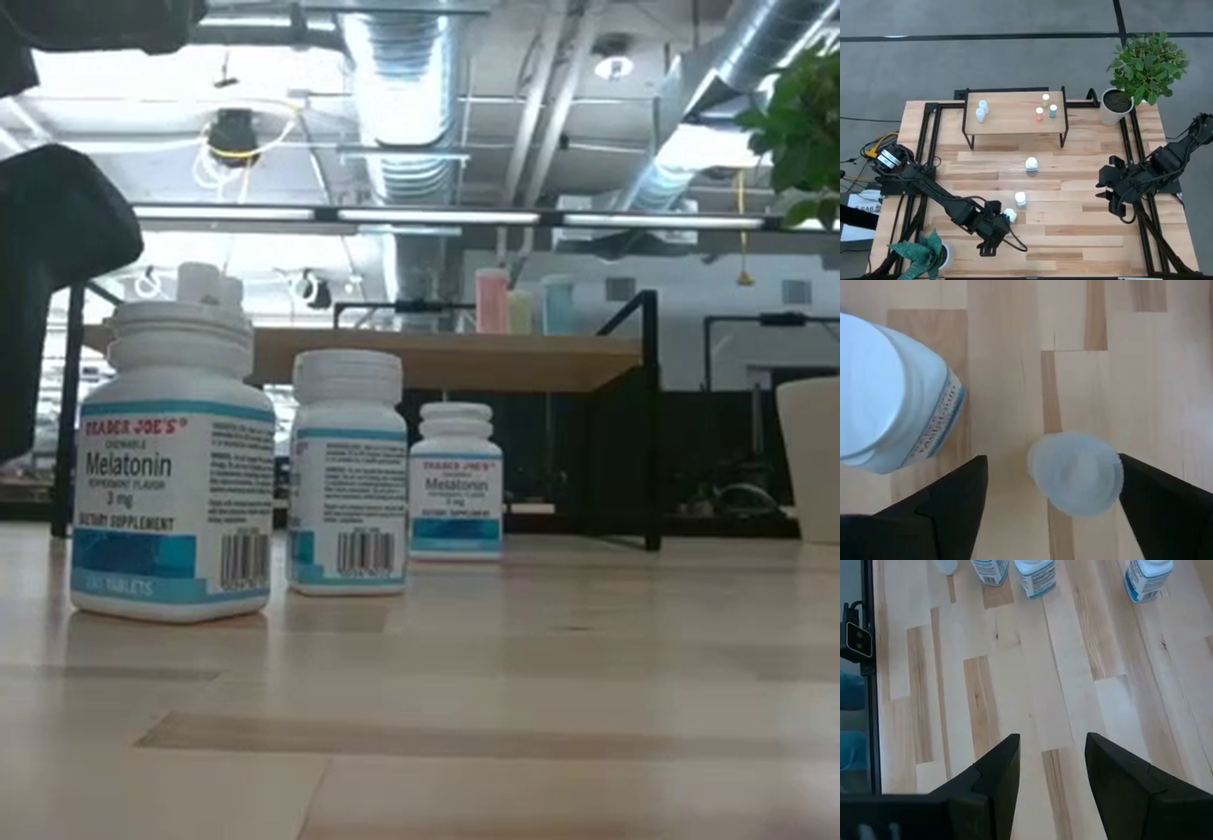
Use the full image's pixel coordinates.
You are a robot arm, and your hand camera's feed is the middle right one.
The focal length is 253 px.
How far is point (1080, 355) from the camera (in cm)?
15.8
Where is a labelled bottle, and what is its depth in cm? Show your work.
Position in the image: (858, 393)
Endpoints: (848, 464), (878, 325)
Size in the image = √((878 − 848)² + (464 − 325)²) = 142 px
Actual size ≈ 3.8 cm
Distance from the camera = focal length × actual size / size in the image = 253 × 3.8 / 142 = 6.8 cm
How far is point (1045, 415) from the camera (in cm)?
15.4
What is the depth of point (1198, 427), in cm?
16.5
